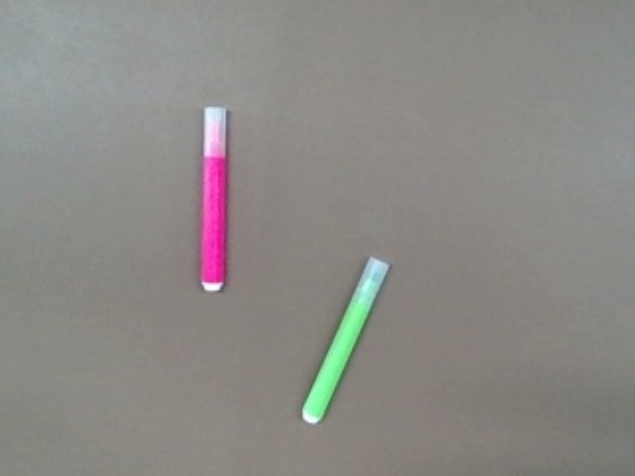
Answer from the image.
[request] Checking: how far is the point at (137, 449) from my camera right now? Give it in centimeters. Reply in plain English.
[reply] Measured from the camera, the point at (137, 449) is 58.1 cm away.
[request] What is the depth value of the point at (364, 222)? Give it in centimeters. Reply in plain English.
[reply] The distance between the lens and the point at (364, 222) is 56.5 cm.
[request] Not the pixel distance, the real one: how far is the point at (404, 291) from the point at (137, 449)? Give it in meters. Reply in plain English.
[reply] Taking depth into account, the point at (404, 291) and the point at (137, 449) are 0.237 m apart.
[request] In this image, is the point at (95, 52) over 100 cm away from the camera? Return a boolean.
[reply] false
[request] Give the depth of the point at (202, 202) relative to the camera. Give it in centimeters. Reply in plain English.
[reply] Measured from the camera, the point at (202, 202) is 56.7 cm away.
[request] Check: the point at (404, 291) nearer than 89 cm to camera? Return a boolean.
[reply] true
